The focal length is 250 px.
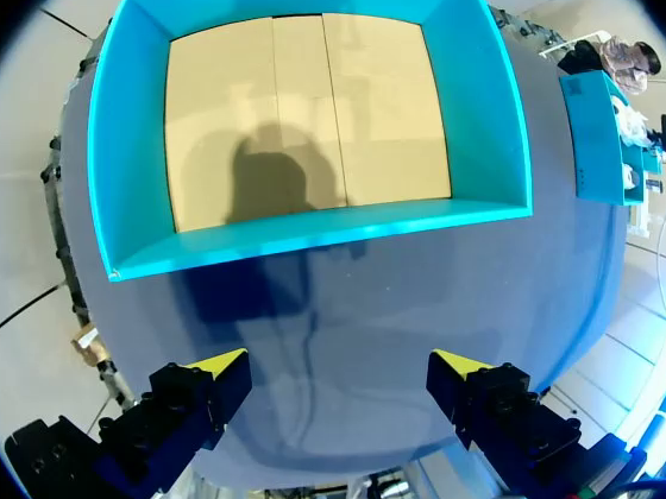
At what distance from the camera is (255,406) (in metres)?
0.346

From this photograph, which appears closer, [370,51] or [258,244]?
[258,244]

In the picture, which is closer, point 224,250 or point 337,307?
point 224,250

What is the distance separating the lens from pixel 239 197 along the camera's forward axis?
0.273 metres

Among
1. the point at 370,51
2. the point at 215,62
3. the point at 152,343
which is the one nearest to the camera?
the point at 215,62

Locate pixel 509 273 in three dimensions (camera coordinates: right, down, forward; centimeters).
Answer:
(31.2, 4.1, 36.5)

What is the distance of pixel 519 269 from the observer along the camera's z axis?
0.368 meters

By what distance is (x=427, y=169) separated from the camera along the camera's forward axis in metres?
0.298

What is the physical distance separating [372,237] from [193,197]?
22.5 cm

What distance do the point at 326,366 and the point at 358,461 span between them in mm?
333

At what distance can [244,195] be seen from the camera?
273 millimetres

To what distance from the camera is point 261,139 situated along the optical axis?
26.2 centimetres

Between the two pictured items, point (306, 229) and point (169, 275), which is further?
point (169, 275)

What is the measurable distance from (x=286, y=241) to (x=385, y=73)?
266 millimetres

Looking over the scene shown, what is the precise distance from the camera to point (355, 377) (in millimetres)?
357

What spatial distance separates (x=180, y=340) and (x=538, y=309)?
68.6 centimetres

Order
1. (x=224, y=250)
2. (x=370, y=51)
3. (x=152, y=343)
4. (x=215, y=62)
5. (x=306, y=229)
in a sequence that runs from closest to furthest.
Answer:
(x=224, y=250) → (x=306, y=229) → (x=215, y=62) → (x=370, y=51) → (x=152, y=343)

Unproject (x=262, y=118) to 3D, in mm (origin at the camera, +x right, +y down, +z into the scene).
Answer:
(-83, -152, 255)

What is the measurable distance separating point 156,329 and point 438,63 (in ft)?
1.798

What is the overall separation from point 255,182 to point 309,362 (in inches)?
10.11

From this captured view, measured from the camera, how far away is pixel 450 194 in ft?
1.021

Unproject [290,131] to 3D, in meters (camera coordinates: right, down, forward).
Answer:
(-0.049, -0.136, 0.265)

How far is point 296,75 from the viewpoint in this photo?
0.248m
